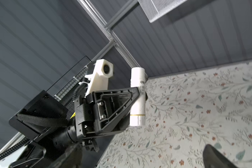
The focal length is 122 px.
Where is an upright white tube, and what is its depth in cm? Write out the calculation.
Position in the image: (137, 105)
Edge pixels: (137, 126), (139, 67)
Size in the image = √((139 − 137)² + (126 − 67)²) = 59 px
Actual size ≈ 9.0 cm
Depth = focal length × actual size / size in the image = 122 × 9.0 / 59 = 18.6 cm
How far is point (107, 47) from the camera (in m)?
0.830
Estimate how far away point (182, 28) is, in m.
0.588
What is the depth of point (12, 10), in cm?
56.0
